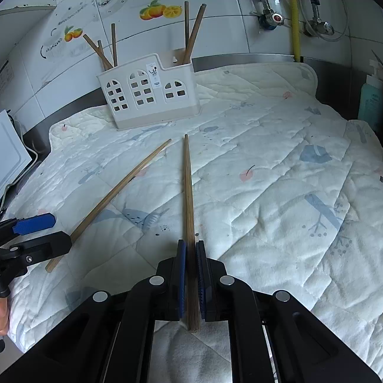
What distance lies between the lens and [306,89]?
32.9 centimetres

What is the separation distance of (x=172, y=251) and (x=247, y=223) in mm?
60

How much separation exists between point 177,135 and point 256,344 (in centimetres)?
27.9

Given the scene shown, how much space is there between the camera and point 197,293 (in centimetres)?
10.2

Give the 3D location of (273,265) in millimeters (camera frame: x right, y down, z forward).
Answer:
(55, 48, 103)

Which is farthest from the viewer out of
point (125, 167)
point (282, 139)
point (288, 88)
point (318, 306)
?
point (288, 88)

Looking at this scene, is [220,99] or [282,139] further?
[220,99]

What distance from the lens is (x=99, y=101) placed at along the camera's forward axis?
0.404 metres

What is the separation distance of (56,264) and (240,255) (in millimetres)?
176

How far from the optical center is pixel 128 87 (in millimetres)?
298

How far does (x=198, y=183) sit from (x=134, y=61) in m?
0.266

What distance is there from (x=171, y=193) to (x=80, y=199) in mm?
129

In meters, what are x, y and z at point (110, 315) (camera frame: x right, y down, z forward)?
(-0.034, 0.052, 0.058)

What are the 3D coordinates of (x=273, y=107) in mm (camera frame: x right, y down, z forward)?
(166, -171, 310)

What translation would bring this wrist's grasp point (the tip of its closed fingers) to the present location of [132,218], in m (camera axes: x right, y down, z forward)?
(-0.054, -0.018, 0.036)

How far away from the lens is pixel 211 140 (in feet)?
0.794

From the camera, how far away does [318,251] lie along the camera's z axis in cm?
10.0

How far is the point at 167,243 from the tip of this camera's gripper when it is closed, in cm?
2.0

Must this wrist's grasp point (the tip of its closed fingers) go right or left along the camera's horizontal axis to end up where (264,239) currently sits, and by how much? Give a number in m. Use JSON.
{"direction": "right", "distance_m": 0.054}

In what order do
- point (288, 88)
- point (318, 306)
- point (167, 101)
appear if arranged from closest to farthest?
point (318, 306) → point (167, 101) → point (288, 88)

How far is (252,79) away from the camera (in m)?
0.339

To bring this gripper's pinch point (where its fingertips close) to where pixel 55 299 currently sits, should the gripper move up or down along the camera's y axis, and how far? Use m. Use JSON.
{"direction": "down", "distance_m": 0.053}

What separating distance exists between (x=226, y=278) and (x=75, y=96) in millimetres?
588

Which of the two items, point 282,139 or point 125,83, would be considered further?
point 125,83

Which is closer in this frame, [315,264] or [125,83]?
[315,264]

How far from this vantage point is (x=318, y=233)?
4.31 inches

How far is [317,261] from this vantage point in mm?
96
